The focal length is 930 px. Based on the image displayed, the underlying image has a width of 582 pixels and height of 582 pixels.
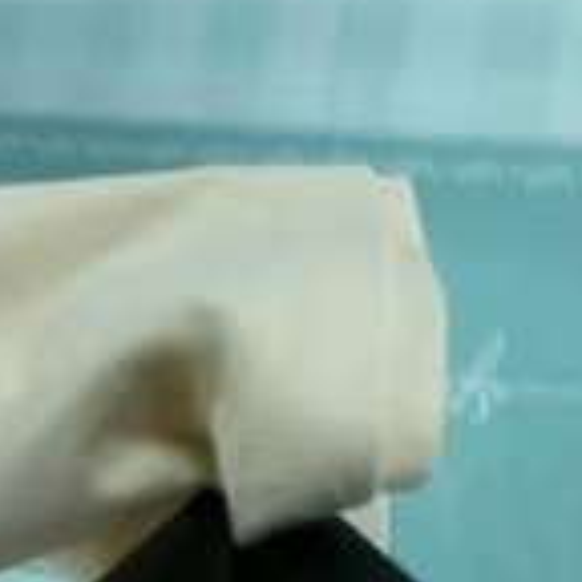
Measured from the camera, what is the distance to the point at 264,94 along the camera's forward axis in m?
0.527

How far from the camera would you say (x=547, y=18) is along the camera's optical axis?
50.6 centimetres

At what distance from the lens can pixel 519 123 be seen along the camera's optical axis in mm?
495

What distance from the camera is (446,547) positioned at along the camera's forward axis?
46.3 centimetres

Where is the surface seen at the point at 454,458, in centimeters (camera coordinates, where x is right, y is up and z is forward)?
(8.2, -8.5, 46.9)

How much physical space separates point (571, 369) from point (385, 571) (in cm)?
34.6

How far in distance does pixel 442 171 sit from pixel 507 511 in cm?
17.8

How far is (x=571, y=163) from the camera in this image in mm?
486

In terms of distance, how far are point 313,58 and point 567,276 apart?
0.606ft

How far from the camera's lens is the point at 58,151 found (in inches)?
21.45

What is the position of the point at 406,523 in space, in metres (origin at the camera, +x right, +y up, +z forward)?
(0.058, -0.118, 0.469)

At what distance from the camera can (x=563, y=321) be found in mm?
469

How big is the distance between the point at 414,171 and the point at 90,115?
194 millimetres

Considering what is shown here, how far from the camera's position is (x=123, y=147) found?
1.761ft

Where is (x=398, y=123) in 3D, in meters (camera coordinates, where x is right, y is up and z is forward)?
(0.058, 0.091, 0.508)

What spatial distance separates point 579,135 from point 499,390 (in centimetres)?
13.8

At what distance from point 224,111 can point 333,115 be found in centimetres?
6.3

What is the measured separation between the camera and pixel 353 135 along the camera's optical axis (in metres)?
0.512
